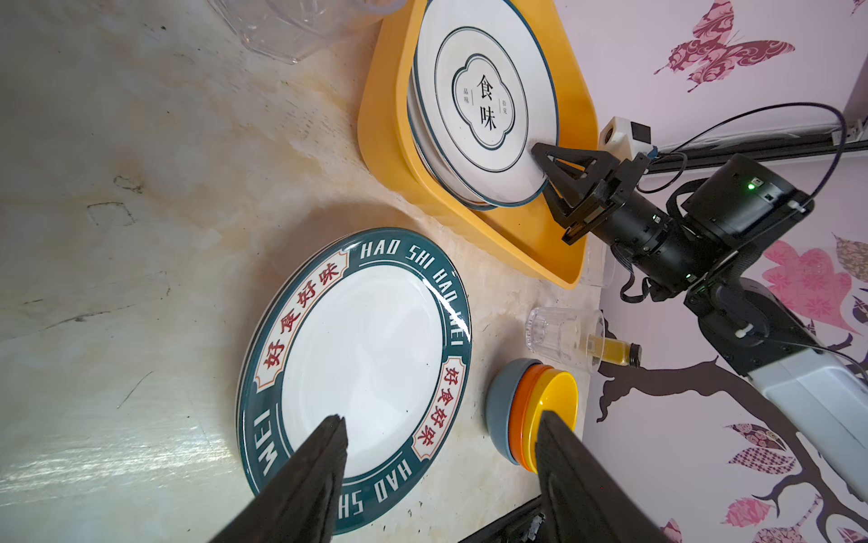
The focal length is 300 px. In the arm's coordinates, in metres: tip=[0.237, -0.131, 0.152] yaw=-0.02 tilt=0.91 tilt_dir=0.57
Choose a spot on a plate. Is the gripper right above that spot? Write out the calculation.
Plate: pixel (360, 345)
Where the gripper would land: (281, 351)
Offset right in the image ≈ 0.059 m
Offset up in the image ≈ -0.011 m
Image right, in the arm's axes = (cos(yaw), sin(yaw)) = (cos(-0.02), sin(-0.02)) = (1.000, -0.020)
Image up, in the arm's axes = (-sin(yaw), cos(yaw)) = (0.020, 1.000)
Move = offset right * image right + offset up * image up = 0.059 * (1.000, -0.020) + (-0.011) * (0.020, 1.000) = (0.059, -0.012) m
New position = tip + move = (0.237, -0.131) + (0.059, -0.012) = (0.296, -0.143) m
Length of the move = sqrt(0.059^2 + (-0.012)^2) = 0.060 m
Lined up (within 0.02 m)? 0.060 >= 0.02, so no
